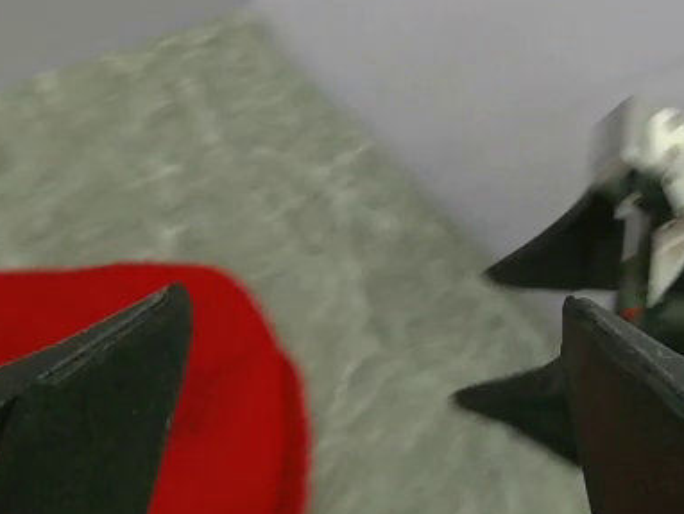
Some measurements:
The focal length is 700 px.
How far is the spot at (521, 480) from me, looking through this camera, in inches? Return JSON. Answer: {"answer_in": 23.8}
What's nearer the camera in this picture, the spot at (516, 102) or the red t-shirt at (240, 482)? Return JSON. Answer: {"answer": "red t-shirt at (240, 482)"}
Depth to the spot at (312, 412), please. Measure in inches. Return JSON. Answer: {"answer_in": 22.3}
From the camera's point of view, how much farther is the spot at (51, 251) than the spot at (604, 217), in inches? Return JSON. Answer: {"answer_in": 7.5}
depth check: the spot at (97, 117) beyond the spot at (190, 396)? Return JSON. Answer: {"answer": true}
